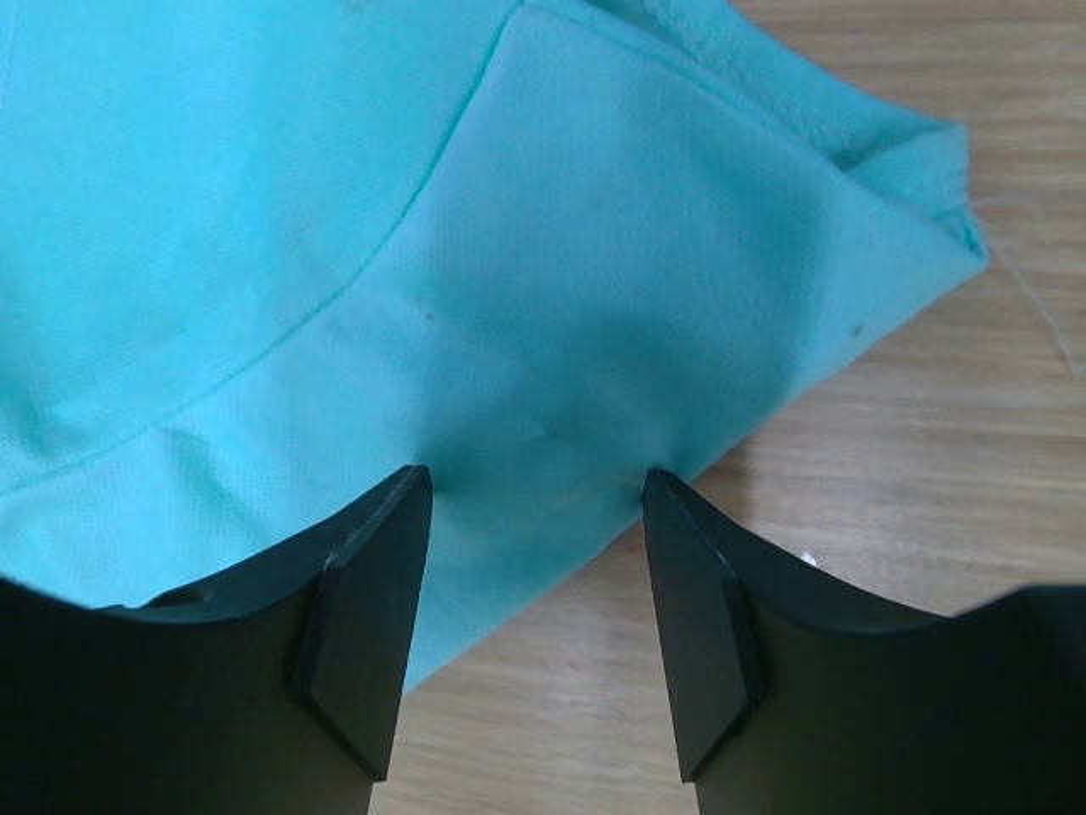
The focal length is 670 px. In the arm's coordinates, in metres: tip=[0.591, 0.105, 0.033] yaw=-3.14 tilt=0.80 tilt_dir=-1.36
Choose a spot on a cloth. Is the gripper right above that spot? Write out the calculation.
Cloth: pixel (533, 247)
Going straight down, the gripper lands at: (535, 484)
Gap right in the picture ≈ 0.000 m
Gap up in the picture ≈ 0.053 m
Picture right, in the arm's axes = (cos(yaw), sin(yaw)) = (cos(-3.14), sin(-3.14)) = (-1.000, -0.002)
Picture up, in the arm's axes = (-sin(yaw), cos(yaw)) = (0.002, -1.000)
Move = gap right * picture right + gap up * picture up = 0.000 * (-1.000, -0.002) + 0.053 * (0.002, -1.000) = (0.000, -0.053) m
Target = tip + move = (0.591, 0.105) + (0.000, -0.053) = (0.591, 0.052) m
Distance to move = sqrt(0.000^2 + (-0.053)^2) = 0.053 m
Lined up (within 0.02 m)? 0.053 >= 0.02, so no
